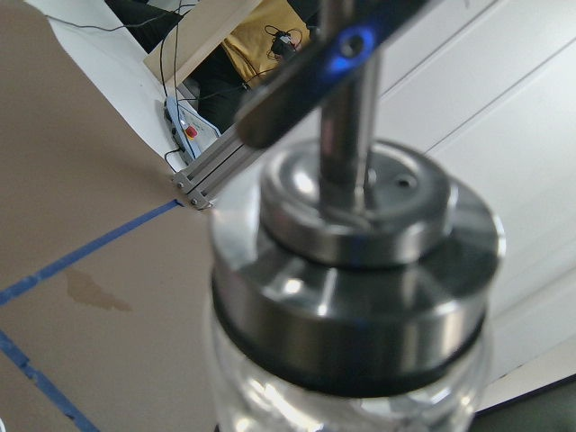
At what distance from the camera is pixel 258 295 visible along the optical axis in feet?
0.404

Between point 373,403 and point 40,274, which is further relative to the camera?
point 40,274

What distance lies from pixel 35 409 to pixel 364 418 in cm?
25.5

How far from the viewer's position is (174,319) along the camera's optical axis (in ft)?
1.476

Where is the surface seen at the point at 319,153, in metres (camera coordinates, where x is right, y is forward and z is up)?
(0.010, 0.135, 0.020)

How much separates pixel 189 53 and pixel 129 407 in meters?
0.870

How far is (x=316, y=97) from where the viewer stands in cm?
10.9

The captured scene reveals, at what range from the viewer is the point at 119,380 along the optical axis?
0.349 metres

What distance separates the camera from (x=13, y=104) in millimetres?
524

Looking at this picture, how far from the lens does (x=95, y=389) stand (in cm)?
32.8

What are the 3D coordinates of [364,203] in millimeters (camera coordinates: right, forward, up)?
(23, 130, 3)

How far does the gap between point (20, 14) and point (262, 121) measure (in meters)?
0.830

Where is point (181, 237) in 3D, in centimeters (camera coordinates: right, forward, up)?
(-14.9, 57.6, -3.1)

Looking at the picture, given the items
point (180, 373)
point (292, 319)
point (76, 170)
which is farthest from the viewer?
point (76, 170)

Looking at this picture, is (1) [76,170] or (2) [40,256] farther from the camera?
(1) [76,170]

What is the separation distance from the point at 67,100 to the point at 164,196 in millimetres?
205

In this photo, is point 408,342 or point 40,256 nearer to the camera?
point 408,342

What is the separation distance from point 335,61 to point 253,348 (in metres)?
0.087

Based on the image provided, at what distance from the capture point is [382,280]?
12.3 cm

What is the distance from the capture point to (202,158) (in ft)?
2.058

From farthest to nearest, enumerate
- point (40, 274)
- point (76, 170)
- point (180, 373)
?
point (76, 170) > point (180, 373) > point (40, 274)

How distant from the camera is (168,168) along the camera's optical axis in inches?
27.84

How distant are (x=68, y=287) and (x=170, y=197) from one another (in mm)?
273
